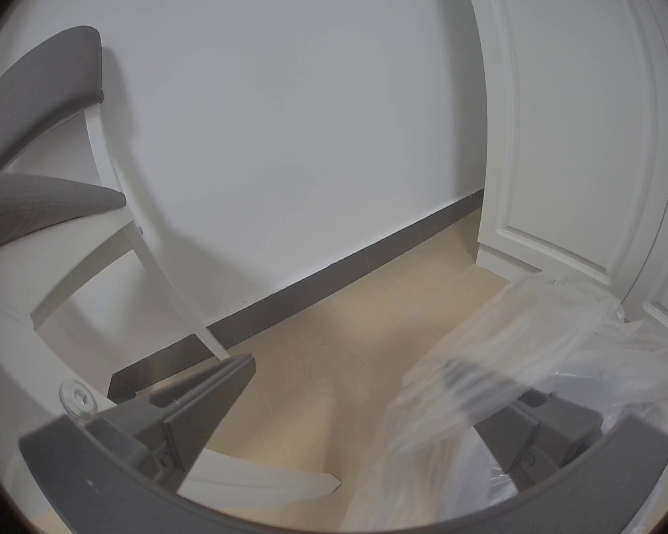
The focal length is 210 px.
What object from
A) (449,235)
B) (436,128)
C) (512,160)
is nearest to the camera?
(512,160)

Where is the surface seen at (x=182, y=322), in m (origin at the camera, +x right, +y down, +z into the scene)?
(-0.350, 0.130, 0.408)

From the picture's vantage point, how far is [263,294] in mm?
494

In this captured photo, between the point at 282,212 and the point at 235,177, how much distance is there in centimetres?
12.0

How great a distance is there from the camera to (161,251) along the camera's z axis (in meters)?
0.340

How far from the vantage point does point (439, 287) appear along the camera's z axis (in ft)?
1.703

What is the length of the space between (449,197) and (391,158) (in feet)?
1.123

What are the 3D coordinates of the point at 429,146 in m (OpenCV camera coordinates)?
(0.292, -0.371, 0.535)

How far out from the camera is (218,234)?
0.384m

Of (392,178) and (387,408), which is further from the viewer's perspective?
(392,178)

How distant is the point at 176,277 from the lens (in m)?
0.376

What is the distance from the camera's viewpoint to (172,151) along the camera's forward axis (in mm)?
276

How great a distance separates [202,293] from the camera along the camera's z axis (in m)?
0.418

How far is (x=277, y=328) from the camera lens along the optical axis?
529 mm

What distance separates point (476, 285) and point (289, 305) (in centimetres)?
51.0

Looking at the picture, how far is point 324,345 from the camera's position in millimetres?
461

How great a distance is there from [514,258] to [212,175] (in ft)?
2.305

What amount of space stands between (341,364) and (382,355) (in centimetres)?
8.9

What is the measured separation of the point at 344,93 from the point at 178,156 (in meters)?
0.360

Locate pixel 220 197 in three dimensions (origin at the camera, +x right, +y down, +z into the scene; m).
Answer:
(-0.220, -0.131, 0.355)

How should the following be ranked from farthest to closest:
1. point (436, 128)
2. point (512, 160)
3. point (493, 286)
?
point (436, 128), point (493, 286), point (512, 160)

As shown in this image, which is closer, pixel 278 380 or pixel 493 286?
pixel 278 380

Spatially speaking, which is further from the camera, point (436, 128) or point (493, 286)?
point (436, 128)
